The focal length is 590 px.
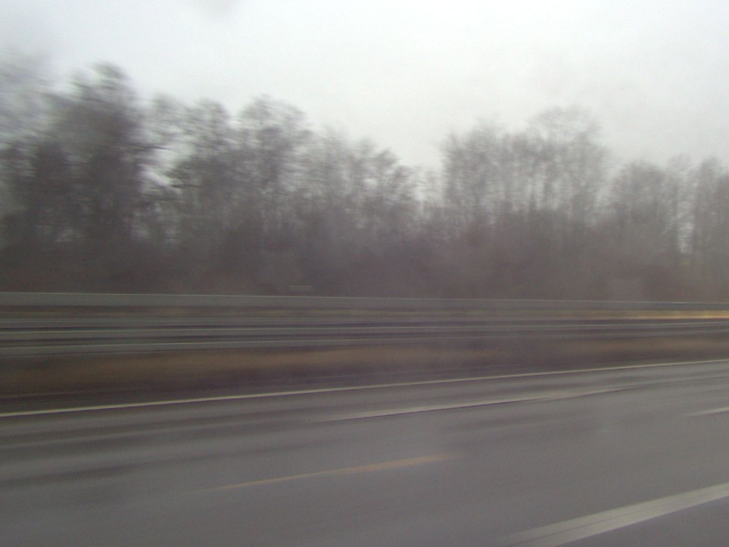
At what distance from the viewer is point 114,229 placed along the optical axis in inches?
1358

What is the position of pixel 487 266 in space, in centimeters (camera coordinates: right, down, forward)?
(831, -46, 3887)

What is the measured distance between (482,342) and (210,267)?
100.0 feet

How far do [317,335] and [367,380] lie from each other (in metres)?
1.15

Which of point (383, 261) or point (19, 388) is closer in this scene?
point (19, 388)

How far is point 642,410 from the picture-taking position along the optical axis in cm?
699

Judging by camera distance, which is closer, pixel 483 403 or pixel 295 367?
pixel 483 403

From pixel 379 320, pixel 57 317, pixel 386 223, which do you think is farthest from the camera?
pixel 386 223

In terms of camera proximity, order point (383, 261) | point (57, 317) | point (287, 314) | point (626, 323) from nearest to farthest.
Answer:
1. point (57, 317)
2. point (287, 314)
3. point (626, 323)
4. point (383, 261)

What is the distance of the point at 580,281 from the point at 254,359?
126ft

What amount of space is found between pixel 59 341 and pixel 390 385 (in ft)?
16.1

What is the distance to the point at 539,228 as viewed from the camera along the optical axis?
4927 cm

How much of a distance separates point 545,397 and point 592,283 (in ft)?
129

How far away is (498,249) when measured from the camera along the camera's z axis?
39424mm

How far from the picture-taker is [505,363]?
1091 centimetres

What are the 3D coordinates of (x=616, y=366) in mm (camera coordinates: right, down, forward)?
(4857, 1708, 10880)

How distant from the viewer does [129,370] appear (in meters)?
8.43

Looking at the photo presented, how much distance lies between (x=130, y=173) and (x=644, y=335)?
26667 millimetres

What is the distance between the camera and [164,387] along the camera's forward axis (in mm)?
8355

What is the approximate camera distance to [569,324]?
42.3 feet

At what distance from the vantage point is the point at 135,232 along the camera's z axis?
3433 cm

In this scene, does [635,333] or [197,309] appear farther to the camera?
[635,333]

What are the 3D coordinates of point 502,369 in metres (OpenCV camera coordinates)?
(2.52, 1.67, 10.41)
